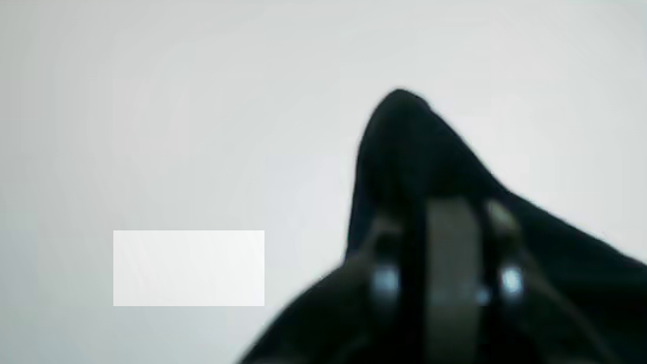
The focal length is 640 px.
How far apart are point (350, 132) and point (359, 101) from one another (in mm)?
13

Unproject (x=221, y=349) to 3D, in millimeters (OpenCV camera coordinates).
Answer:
(-29, 49, 189)

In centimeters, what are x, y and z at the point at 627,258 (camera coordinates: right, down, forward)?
(9.3, 2.3, 18.5)

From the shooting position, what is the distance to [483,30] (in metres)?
0.235

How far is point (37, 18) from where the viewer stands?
0.853ft

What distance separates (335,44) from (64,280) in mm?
118

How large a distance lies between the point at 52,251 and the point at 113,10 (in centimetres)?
9.5

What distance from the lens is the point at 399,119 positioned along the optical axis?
0.717 feet

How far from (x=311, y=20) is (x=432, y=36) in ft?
0.144

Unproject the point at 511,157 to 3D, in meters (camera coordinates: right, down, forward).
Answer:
(0.062, -0.008, 0.208)

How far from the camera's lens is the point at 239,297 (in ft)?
0.643

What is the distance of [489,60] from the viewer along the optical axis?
228mm

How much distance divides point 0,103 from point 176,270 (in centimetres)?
9.0

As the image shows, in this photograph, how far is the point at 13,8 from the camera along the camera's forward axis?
0.263 m

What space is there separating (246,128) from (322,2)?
2.30 inches

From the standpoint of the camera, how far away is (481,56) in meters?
0.230

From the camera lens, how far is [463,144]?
21.2cm

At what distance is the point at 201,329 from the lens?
19.2 cm
